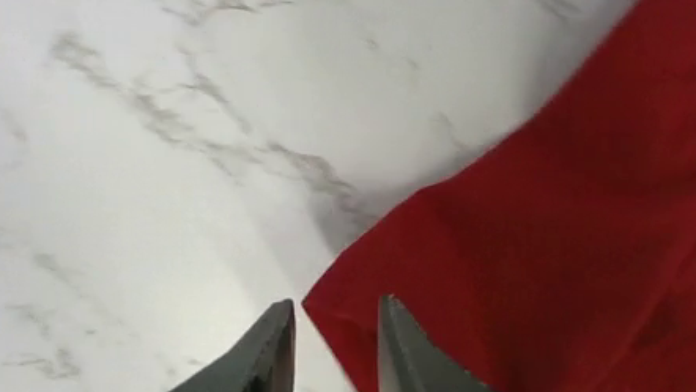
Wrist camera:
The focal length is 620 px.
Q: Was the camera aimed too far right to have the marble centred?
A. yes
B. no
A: A
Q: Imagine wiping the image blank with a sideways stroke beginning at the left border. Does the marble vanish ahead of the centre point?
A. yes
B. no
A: A
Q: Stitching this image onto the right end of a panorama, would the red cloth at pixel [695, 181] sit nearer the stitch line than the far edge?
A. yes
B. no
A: B
